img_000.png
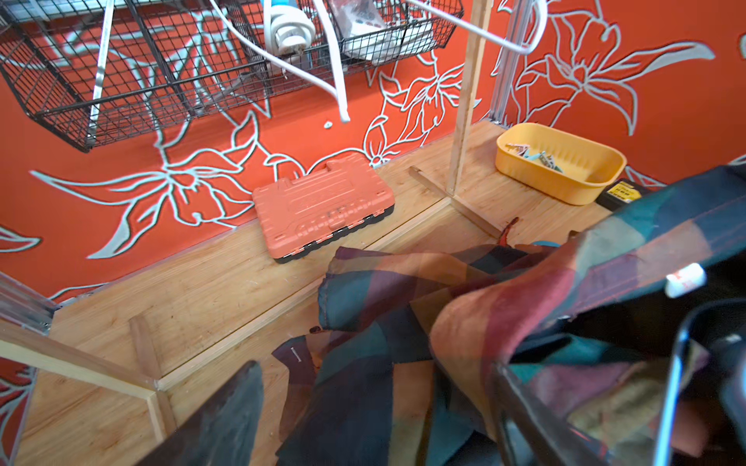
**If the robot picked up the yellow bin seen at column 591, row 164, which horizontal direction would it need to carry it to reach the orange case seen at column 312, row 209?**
left

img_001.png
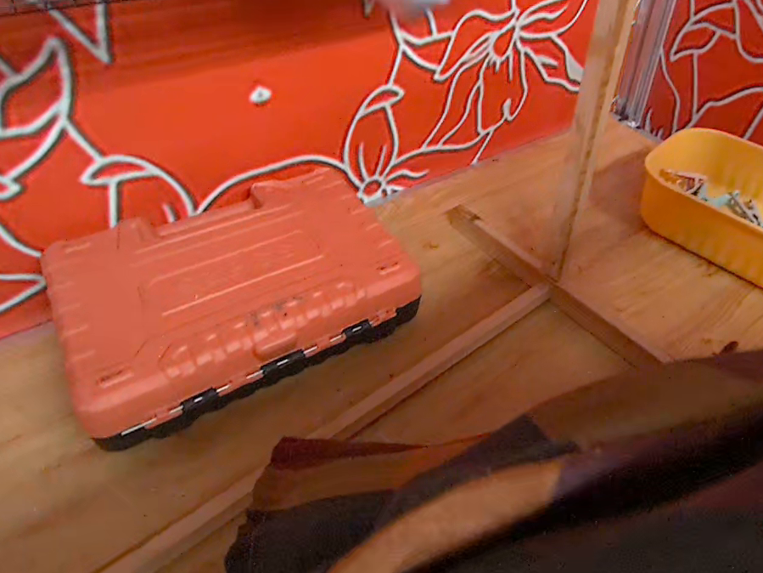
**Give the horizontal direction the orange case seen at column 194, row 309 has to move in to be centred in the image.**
right

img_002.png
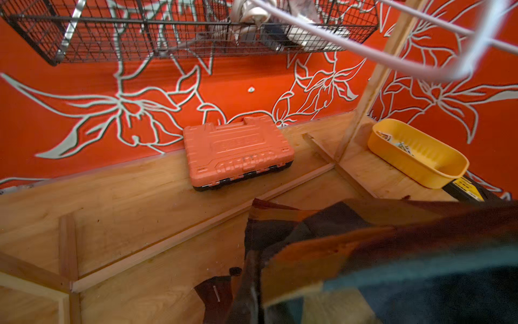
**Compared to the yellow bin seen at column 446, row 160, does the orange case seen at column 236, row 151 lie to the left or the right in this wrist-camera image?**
left

